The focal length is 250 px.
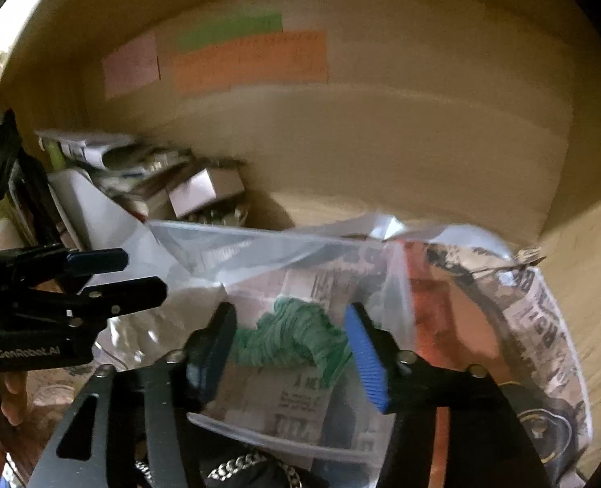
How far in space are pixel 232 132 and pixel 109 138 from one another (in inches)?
6.21

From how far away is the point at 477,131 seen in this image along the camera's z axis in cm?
18.4

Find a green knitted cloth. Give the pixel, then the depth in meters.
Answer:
[292, 336], 0.161 meters

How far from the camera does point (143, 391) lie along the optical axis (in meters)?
0.059

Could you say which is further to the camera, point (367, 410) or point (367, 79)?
point (367, 79)

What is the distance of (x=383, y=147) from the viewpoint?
23.1cm

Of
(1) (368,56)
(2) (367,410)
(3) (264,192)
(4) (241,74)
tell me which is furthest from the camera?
(3) (264,192)

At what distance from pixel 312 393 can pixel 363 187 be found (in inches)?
8.24

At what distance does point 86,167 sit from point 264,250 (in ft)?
0.768

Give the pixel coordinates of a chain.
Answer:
(245,461)

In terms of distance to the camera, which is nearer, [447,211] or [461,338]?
[461,338]

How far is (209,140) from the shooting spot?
0.908 ft

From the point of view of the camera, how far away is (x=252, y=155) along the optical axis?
0.903ft

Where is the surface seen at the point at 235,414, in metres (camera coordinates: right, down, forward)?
(-0.046, 0.125, 0.147)

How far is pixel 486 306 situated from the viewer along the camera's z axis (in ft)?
0.674

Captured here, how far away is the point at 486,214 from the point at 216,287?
0.310m

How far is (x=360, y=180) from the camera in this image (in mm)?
260

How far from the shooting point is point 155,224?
21.4 centimetres

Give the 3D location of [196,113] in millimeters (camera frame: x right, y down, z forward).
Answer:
(-126, -161, 257)
